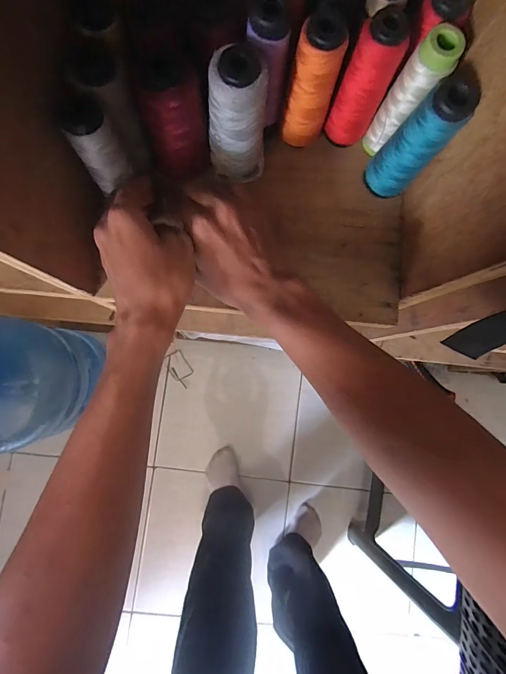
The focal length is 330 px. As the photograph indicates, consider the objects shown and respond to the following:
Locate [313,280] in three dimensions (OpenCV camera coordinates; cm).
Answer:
(6.4, -6.0, 35.1)

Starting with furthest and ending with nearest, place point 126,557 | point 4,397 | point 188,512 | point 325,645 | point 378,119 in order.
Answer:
point 188,512
point 4,397
point 325,645
point 378,119
point 126,557

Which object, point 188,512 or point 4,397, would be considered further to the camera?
point 188,512

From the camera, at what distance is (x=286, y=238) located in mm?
350

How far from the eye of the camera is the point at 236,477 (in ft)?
3.10

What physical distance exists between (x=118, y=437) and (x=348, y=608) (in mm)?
855

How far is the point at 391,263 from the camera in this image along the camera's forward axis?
35.3 centimetres

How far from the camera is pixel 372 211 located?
35.4 centimetres

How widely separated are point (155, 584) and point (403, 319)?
0.96 m

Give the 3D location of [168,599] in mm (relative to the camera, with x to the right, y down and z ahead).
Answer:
(-232, 720, 901)

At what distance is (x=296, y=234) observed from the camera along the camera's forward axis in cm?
35.0

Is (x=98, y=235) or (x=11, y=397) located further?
(x=11, y=397)

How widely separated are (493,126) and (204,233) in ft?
0.74

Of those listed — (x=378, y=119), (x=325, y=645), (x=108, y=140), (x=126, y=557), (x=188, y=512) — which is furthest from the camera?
(x=188, y=512)

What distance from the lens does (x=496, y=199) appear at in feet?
0.75

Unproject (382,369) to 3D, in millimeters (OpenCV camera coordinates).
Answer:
(83, 21, 210)

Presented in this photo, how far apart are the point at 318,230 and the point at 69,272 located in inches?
9.56

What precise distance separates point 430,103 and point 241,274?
7.78 inches

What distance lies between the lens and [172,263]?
9.68 inches

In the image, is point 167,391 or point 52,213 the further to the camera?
point 167,391

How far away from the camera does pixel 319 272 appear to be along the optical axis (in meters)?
0.35

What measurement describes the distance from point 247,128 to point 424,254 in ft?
0.65

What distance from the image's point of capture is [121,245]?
241 mm
